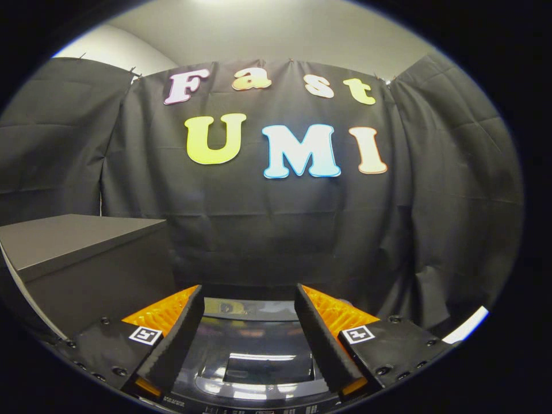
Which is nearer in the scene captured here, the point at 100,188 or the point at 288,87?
the point at 100,188

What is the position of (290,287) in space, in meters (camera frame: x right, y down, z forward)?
(0.081, 0.444, 0.838)

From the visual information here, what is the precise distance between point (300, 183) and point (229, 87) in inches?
30.17

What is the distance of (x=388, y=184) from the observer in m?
0.83

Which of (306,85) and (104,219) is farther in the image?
(306,85)

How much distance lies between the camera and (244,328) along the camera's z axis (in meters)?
0.27

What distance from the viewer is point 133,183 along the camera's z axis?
2.419ft

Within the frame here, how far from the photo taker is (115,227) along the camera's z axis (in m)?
0.23

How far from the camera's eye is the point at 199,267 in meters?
0.83

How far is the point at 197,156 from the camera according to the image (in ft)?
2.74

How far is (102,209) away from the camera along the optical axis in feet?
2.15

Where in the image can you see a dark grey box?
(81, 258)

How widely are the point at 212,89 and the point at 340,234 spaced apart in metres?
1.14

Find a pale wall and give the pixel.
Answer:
(271, 34)

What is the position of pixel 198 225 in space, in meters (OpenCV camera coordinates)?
(-0.366, 0.097, 0.831)

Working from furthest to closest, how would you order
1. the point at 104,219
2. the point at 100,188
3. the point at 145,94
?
the point at 145,94 → the point at 100,188 → the point at 104,219

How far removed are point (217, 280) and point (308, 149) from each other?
85.0 cm

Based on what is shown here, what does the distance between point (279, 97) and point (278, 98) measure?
1.1 centimetres

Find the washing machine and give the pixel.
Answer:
[248,350]

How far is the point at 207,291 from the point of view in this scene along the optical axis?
0.82 metres
